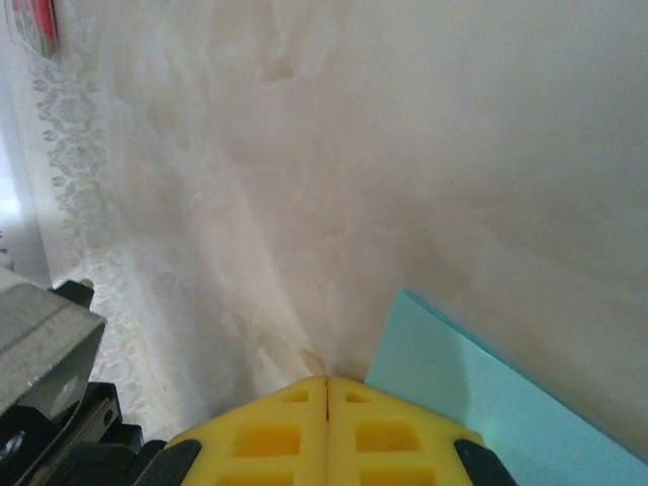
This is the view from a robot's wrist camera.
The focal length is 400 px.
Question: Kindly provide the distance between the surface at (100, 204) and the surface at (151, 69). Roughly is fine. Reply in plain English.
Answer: They're about 5 inches apart.

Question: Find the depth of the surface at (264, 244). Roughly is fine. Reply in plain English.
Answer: About 4 inches.

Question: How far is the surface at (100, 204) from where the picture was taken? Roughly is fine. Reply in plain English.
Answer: It's roughly 9 inches from the lens.

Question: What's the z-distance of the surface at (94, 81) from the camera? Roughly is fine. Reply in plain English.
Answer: About 7 inches.

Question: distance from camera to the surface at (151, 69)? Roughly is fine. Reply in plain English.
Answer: That's 5 inches.

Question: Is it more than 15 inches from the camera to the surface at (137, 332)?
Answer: No.

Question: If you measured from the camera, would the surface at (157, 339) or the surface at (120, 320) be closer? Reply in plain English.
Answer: The surface at (157, 339) is nearer.

